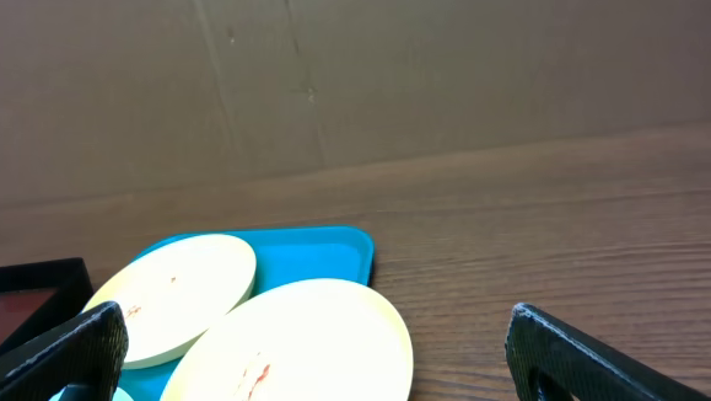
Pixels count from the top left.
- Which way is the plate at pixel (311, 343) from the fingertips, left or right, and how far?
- Left 0.4 cm
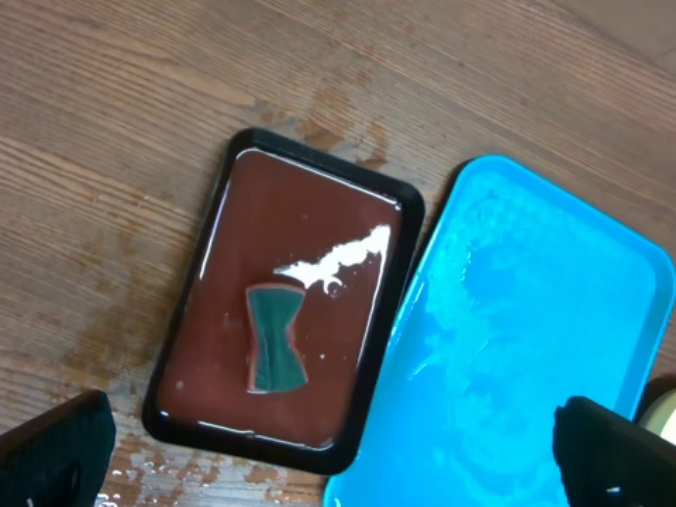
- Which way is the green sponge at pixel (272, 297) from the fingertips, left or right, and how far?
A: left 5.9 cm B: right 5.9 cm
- A
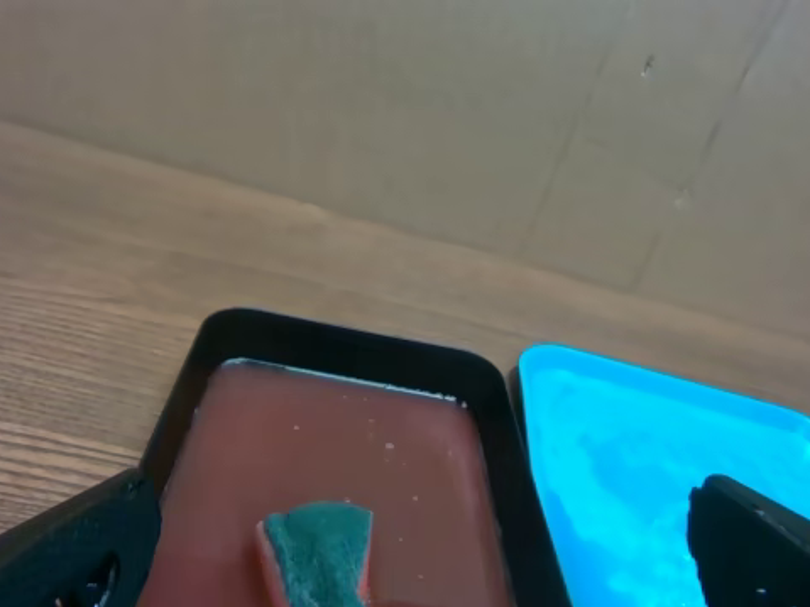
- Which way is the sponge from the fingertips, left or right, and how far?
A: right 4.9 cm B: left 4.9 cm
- B
